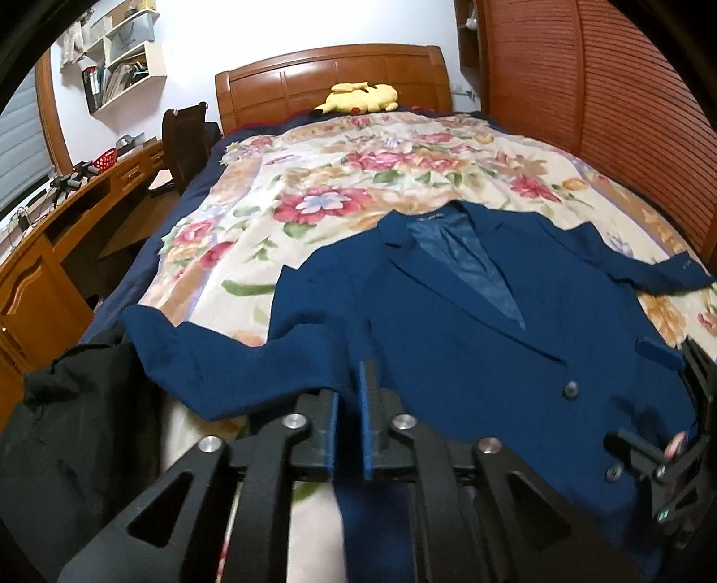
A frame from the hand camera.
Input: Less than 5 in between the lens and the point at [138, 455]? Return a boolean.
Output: False
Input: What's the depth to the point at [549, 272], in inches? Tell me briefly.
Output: The point at [549, 272] appears at a camera distance of 12.2 in.
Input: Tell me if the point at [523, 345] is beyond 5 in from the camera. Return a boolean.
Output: True
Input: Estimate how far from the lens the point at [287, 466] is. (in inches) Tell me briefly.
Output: The depth of the point at [287, 466] is 2.5 in.
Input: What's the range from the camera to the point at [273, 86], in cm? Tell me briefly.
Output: Relative to the camera, the point at [273, 86] sits at a depth of 120.7 cm.
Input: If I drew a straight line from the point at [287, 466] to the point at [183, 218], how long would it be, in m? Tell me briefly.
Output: The point at [287, 466] and the point at [183, 218] sit about 0.765 m from each other.
